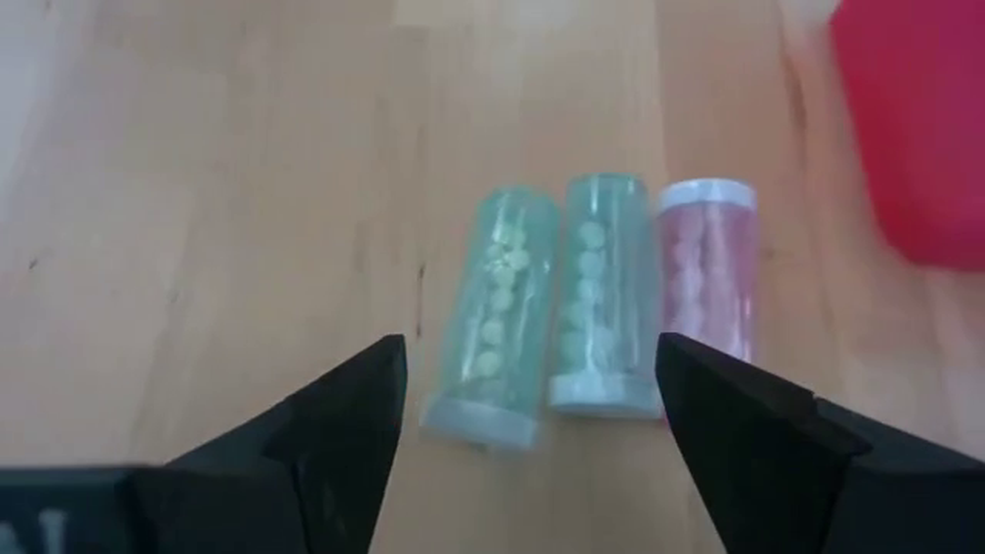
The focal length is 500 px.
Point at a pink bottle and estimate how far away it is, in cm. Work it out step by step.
Location: (705, 210)
Edge pixels: (664, 270), (754, 270)
Size in pixels = 754 - 664 = 90 px
True size ≈ 2.3 cm
Depth = focal length · true size / size in pixels = 500 · 2.3 / 90 = 12.8 cm
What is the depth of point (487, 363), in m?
0.114
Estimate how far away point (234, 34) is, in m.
0.160
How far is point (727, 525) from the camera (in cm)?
8.2
